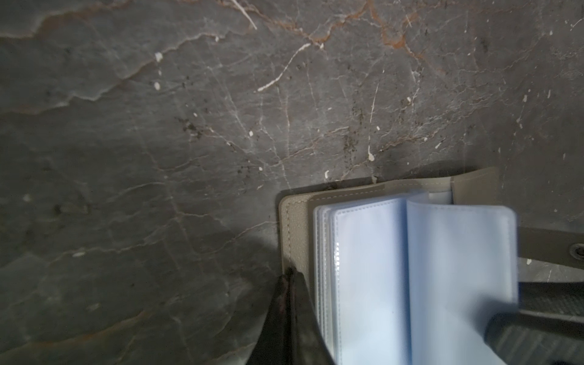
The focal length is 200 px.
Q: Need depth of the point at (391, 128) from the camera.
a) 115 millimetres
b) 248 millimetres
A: a
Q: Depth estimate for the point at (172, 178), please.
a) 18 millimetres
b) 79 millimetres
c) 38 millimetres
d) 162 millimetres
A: b
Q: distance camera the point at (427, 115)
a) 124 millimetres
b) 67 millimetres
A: a
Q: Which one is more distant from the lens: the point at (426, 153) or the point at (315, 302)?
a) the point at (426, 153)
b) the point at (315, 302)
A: a
